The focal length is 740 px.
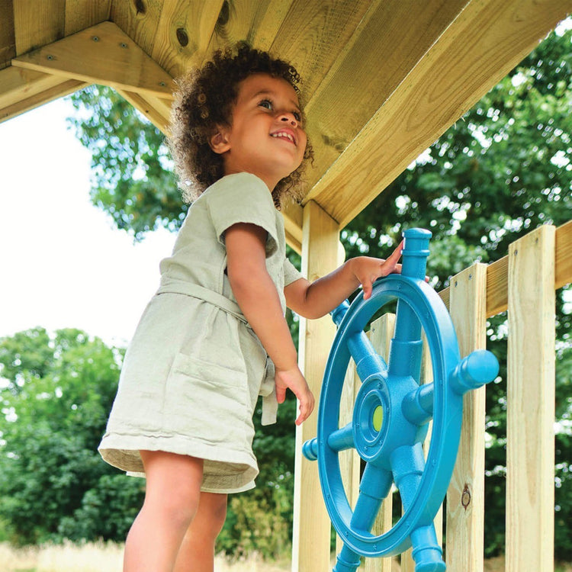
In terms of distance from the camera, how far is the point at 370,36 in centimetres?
175

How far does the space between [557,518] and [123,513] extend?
13.0ft

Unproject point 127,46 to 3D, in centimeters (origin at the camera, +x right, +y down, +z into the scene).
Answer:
(-54, -82, 251)

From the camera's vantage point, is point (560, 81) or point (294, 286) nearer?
point (294, 286)

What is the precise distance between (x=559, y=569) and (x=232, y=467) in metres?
5.59

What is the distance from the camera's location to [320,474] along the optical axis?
1.63 metres

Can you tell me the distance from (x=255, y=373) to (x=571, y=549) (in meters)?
5.54

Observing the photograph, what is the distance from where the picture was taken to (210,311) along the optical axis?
1.43m

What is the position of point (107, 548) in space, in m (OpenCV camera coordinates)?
(-1.61, 2.37, 6.65)

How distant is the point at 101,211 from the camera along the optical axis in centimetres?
807

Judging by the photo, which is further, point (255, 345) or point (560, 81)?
point (560, 81)

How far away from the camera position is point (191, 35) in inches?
90.0

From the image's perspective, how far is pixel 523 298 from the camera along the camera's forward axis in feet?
3.51

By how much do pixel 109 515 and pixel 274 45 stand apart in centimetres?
603

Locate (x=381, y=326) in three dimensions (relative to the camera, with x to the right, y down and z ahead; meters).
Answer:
(0.23, 0.10, 1.76)

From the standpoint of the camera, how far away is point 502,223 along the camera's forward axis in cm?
638

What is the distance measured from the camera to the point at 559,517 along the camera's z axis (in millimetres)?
6148

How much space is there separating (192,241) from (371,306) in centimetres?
40

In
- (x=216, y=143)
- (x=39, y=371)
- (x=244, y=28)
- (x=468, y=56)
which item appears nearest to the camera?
(x=468, y=56)

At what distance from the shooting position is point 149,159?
7.61m

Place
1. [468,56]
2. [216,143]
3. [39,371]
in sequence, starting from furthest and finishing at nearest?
1. [39,371]
2. [216,143]
3. [468,56]

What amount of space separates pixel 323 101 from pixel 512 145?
16.2 feet

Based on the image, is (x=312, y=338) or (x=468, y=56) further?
(x=312, y=338)
